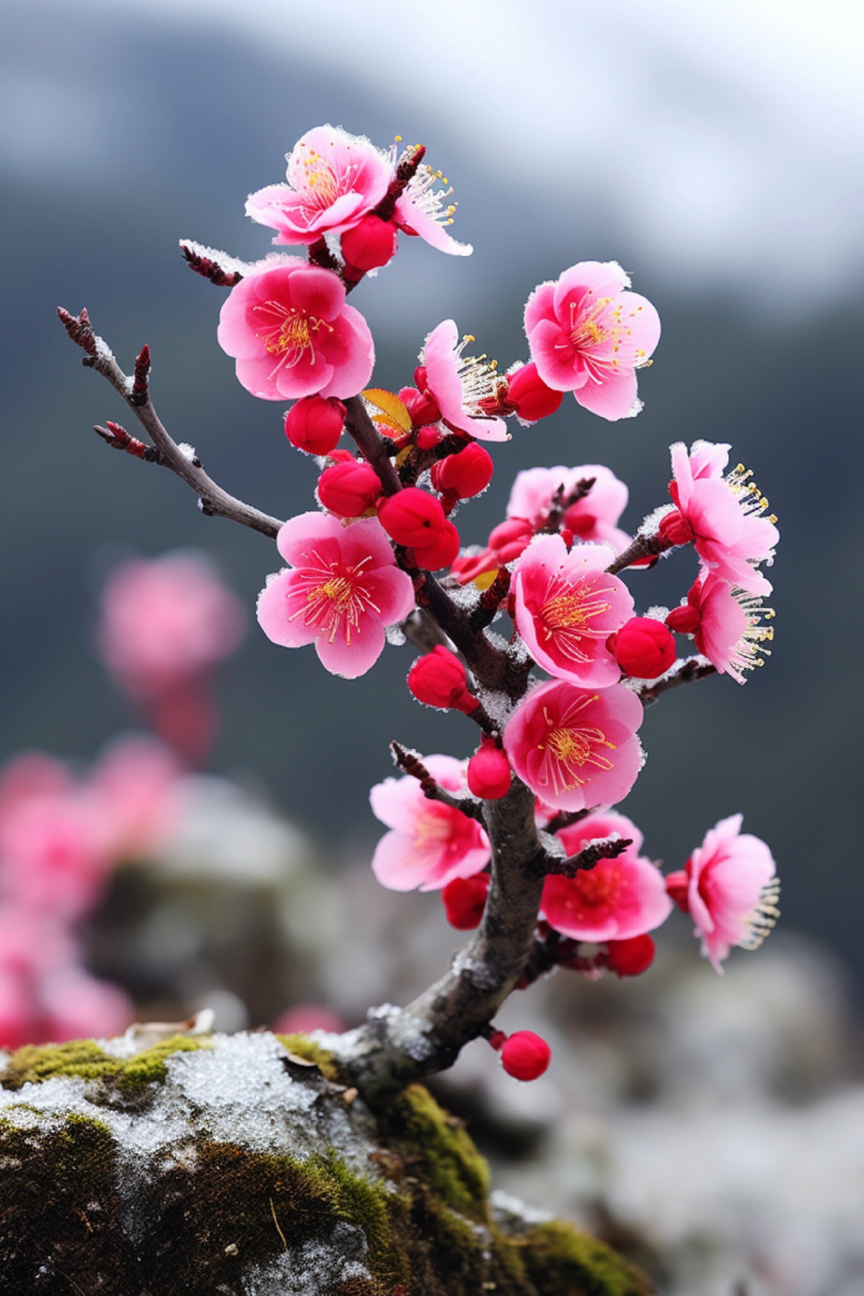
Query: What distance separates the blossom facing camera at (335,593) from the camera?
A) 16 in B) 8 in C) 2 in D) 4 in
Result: B
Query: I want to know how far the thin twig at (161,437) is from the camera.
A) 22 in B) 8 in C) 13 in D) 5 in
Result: B
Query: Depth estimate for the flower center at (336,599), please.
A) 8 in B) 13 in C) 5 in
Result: A
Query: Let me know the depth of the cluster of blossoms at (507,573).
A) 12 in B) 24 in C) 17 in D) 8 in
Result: D
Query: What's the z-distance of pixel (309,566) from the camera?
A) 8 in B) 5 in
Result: A
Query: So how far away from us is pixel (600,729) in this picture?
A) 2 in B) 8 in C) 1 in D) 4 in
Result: B
